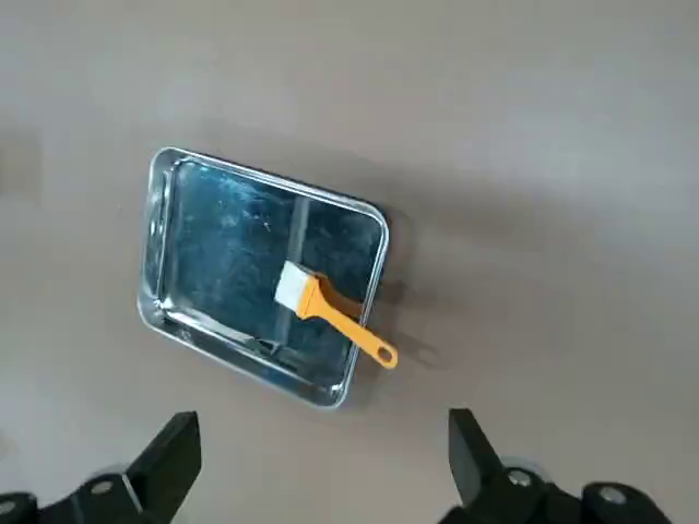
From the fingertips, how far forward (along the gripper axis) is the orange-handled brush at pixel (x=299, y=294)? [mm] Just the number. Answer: 255
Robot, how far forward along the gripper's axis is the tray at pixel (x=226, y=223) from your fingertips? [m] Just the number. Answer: 0.292
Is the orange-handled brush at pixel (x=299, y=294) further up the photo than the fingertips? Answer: Yes.
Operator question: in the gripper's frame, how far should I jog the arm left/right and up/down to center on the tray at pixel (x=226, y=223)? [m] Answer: left by 0.122; up by 0.063
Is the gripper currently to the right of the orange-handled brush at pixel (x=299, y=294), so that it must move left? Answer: Yes.
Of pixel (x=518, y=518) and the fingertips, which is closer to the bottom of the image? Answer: Pixel (x=518, y=518).
